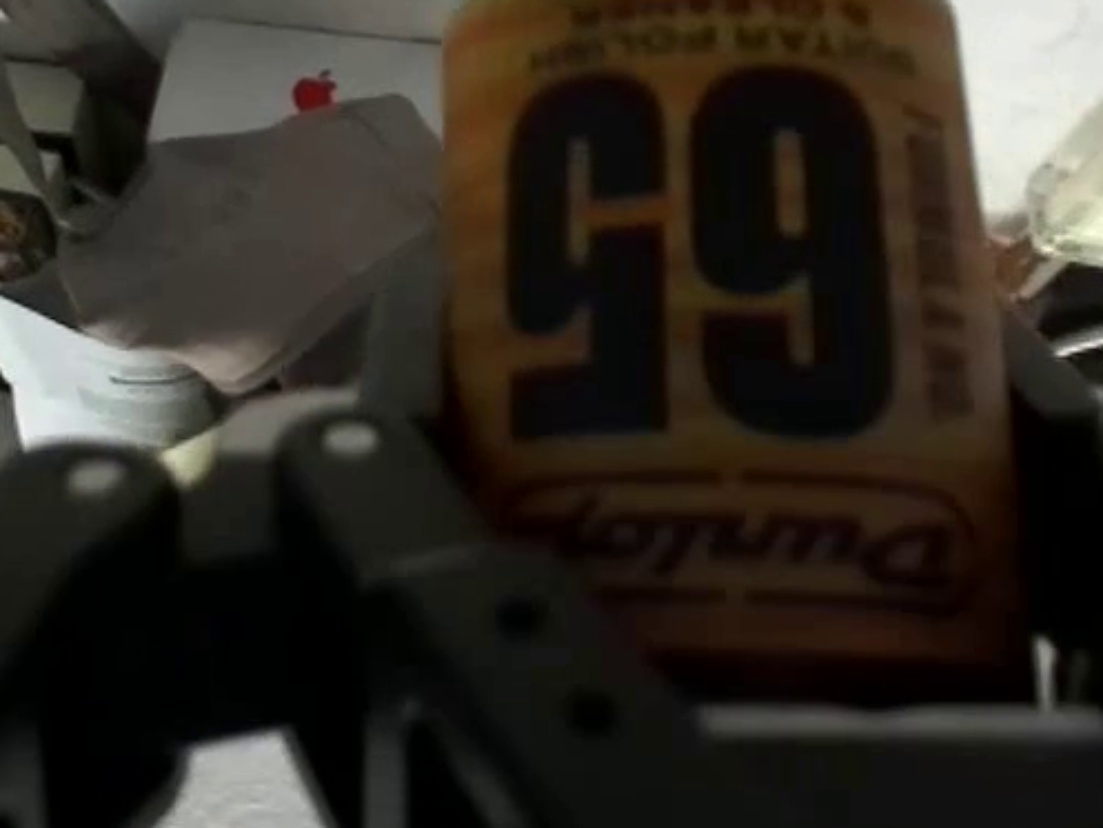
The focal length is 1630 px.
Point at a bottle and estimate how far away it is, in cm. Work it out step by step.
Position in the image: (729, 236)
Opposite edges: (442, 306), (993, 274)
Apparent size = √((993 - 442)² + (306 - 274)²) = 552 px
Real size ≈ 4.6 cm
Depth = focal length × real size / apparent size = 1630 × 4.6 / 552 = 13.6 cm
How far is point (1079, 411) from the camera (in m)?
0.13
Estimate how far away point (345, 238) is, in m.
0.43
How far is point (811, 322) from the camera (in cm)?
12.7
